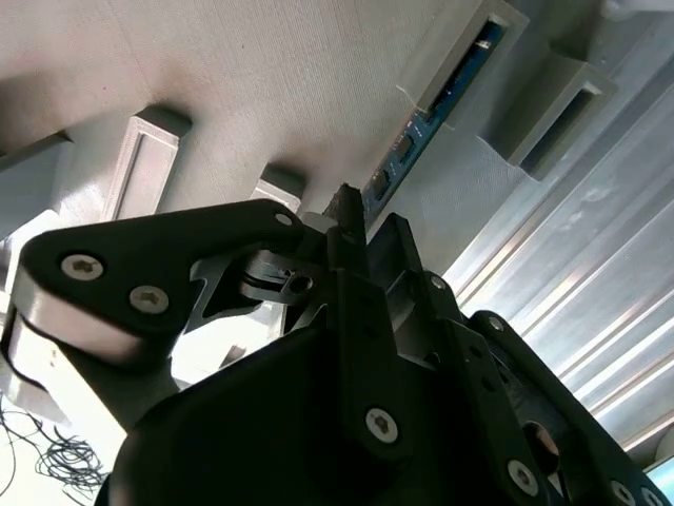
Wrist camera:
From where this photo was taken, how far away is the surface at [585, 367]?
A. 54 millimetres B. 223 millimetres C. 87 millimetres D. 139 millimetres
B
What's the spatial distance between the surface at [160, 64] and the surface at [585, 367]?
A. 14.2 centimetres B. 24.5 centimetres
B
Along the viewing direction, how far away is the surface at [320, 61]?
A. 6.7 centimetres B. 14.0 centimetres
B
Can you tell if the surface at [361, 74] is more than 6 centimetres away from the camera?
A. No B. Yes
B
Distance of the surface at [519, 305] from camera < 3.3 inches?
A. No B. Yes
A
